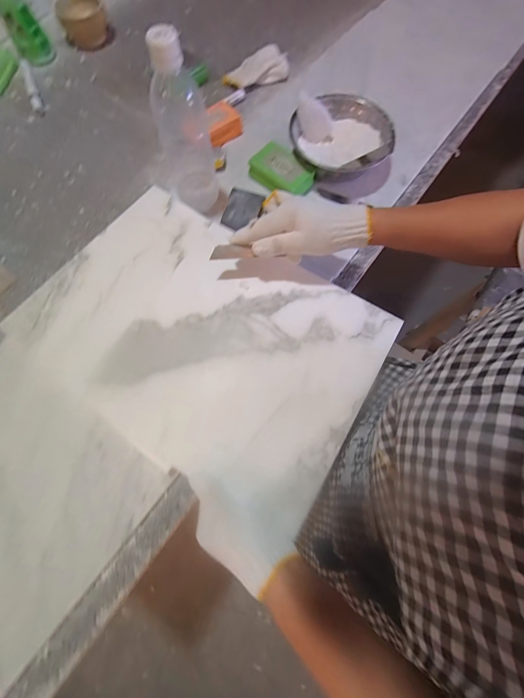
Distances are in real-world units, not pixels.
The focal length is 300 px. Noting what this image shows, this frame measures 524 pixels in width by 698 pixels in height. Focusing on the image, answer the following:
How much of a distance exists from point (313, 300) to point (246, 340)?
106 millimetres

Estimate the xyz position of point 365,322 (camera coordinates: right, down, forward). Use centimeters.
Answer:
(13.6, -3.5, 39.2)

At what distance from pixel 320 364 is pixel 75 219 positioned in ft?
1.50

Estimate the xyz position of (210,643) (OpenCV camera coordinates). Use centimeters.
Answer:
(-16.0, 91.1, 92.3)

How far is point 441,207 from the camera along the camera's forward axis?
33.3 centimetres

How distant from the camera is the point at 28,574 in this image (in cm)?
32.3

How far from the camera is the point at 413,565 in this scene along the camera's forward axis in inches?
7.25

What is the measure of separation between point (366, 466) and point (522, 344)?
8.72 inches

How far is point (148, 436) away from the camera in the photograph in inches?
13.73

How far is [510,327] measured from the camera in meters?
0.20

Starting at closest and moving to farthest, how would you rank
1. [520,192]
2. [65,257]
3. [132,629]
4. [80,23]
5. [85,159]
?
[520,192] → [65,257] → [85,159] → [80,23] → [132,629]

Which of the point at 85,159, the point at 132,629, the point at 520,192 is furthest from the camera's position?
the point at 132,629

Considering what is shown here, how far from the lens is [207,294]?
405mm

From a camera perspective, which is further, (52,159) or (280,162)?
(52,159)

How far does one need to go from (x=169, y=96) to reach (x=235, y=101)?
0.29 m

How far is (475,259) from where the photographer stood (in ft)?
1.14

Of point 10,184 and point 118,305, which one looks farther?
point 10,184

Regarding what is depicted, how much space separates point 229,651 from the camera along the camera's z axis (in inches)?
36.56

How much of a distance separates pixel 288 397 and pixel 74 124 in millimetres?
622

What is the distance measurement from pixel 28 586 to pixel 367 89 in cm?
94.9

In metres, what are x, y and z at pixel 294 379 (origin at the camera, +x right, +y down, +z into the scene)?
(0.041, 0.038, 0.372)

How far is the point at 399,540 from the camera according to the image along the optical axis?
19.8cm

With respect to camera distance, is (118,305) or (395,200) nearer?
(118,305)
